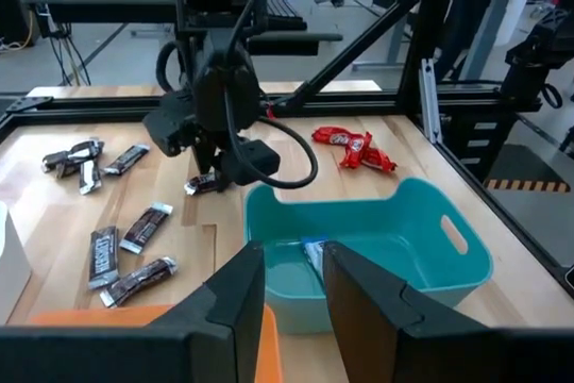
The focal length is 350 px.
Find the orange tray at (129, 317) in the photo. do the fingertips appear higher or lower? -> higher
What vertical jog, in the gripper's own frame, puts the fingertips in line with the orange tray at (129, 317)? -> 119 millimeters down
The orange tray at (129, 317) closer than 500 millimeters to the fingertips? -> yes
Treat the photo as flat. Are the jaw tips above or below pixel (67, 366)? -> above
